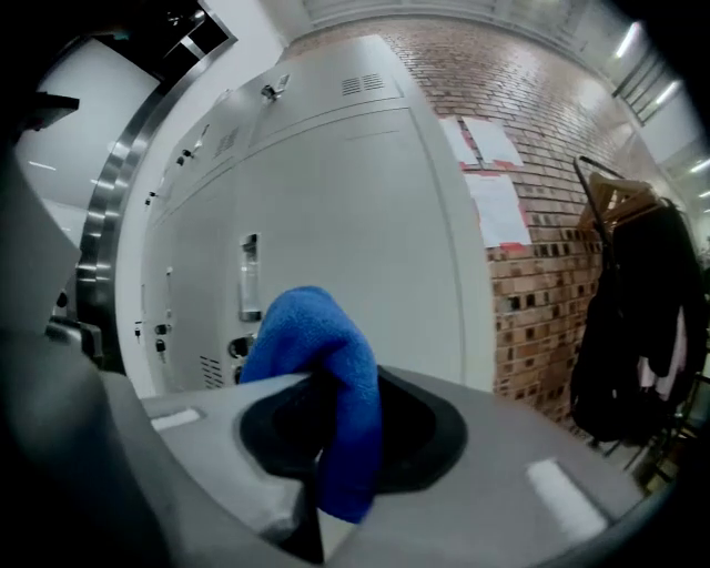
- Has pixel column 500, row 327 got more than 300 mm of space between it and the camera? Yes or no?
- yes
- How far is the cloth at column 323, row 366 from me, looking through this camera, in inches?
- Looks like 3.5 in.
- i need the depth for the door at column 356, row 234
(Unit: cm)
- About 15.8 cm.
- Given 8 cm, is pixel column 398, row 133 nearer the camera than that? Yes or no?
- no
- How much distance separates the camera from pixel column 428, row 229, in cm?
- Roughly 14.2 cm from the viewpoint.
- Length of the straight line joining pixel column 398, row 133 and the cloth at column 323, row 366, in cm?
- Straight line: 23.9 cm.
